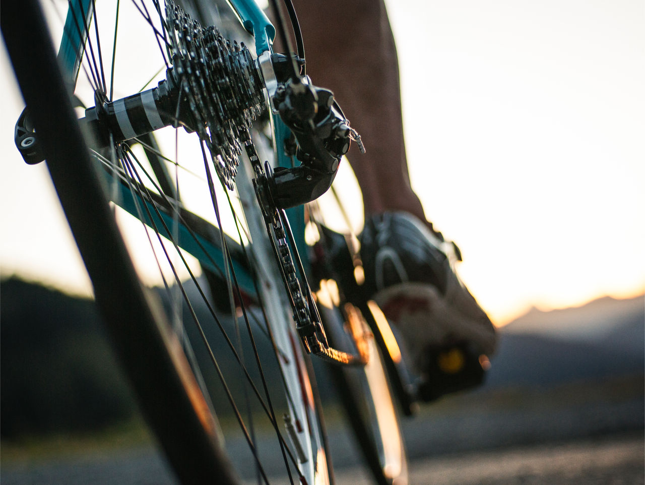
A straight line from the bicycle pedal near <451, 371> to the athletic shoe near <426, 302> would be 8.3 cm long.
